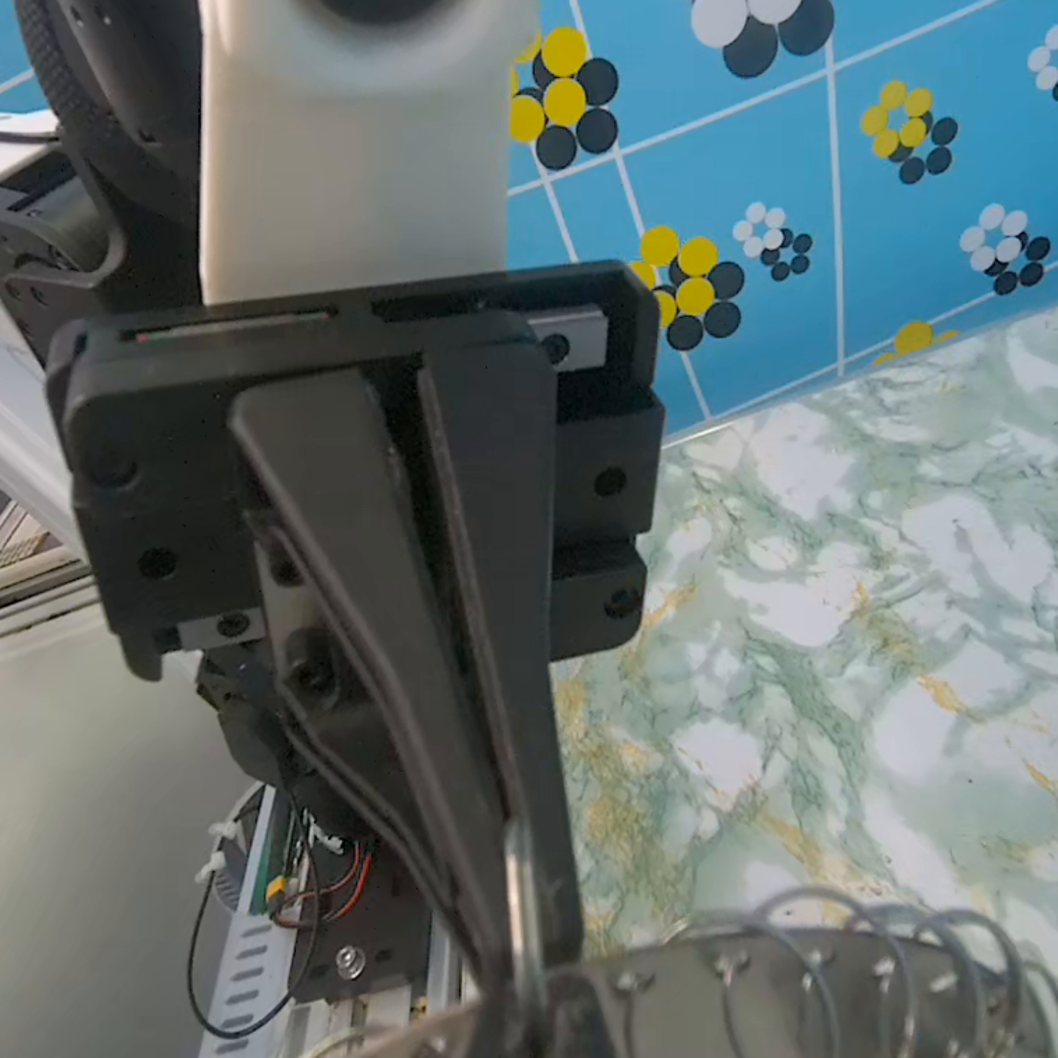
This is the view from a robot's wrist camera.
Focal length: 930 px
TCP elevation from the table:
0.285 m
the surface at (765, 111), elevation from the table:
0.159 m
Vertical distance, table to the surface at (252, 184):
0.348 m
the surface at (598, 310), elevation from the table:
0.302 m
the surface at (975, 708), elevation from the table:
0.000 m
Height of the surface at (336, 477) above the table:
0.315 m
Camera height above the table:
0.374 m
